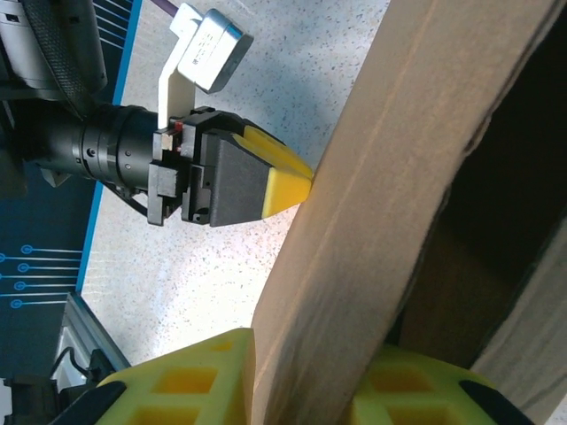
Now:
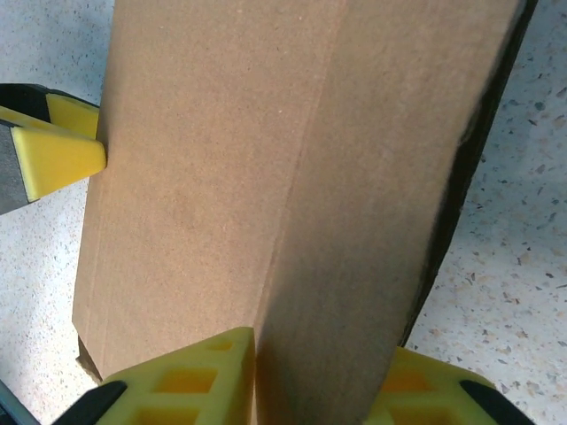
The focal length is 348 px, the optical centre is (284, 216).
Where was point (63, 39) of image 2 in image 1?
[249, 74]
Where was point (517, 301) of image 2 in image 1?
out of view
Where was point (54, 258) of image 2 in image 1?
[203, 259]
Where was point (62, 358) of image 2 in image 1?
hidden
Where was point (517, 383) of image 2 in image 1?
out of view
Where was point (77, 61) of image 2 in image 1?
[260, 94]
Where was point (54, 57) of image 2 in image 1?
[236, 87]
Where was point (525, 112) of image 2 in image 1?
out of view
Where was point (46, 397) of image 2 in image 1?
hidden
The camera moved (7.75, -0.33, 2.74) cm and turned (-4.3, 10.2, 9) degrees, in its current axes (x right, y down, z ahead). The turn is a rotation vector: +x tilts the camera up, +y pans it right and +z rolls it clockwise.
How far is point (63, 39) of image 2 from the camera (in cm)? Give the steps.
Match in image 1: (249, 74)
Lens distortion: small
Corrected for the turn = (249, 74) rotated by (4.3, -10.2, -9) degrees = (156, 49)
Disparity in x = 156 - 63 = 93 px
Pixels from centre = 156 - 284 = -128 px
Depth = (focal length * move right - pixels from centre * move ahead) / disparity = (348 * 7.75 - (-128) * 2.74) / 93 = (2697 - (-350.72)) / 93 = 3047.72 / 93 = 32.8 cm
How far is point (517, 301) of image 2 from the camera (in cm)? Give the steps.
Match in image 1: out of view, so can't triangulate
Depth ≈ 12.7 cm
